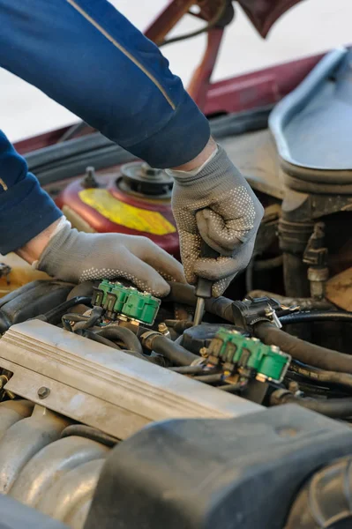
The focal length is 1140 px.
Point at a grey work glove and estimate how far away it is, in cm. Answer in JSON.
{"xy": [216, 220], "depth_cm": 124.7}
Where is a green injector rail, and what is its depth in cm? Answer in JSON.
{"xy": [248, 356], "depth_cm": 103.0}
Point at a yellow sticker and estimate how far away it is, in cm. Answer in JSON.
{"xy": [126, 212], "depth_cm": 157.3}
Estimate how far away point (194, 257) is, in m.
1.300
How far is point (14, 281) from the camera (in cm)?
151.4
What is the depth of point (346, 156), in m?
1.499
